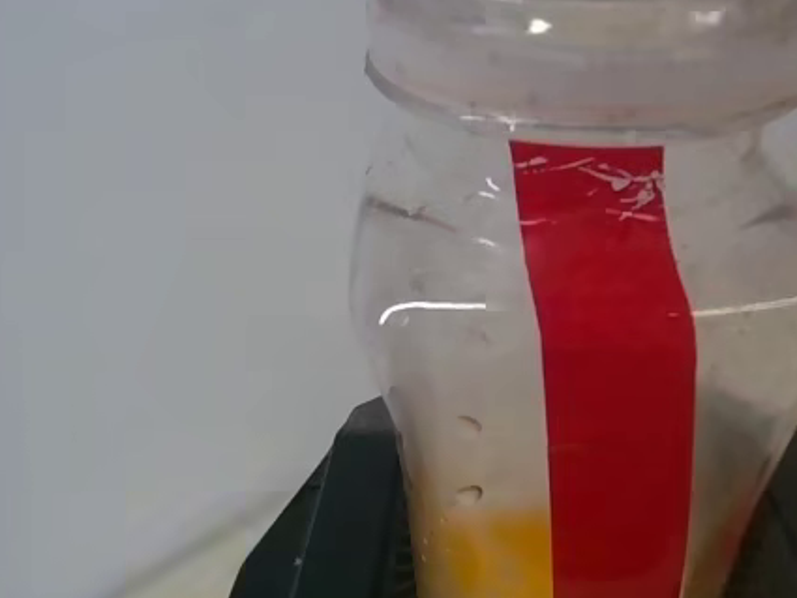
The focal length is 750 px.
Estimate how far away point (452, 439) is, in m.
0.067
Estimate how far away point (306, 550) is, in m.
0.065
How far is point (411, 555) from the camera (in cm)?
7.1
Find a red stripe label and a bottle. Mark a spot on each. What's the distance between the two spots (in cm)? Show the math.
Red stripe label: pixel (646, 388), depth ≈ 6.2 cm
Bottle: pixel (612, 448), depth ≈ 6.2 cm
Offset across the image ≈ 0.6 cm
Depth offset = 6.2 - 6.2 = 0.0 cm
Distance = √(offset across the image² + depth offset²) = √(0.6² + 0.0²) = 0.6 cm
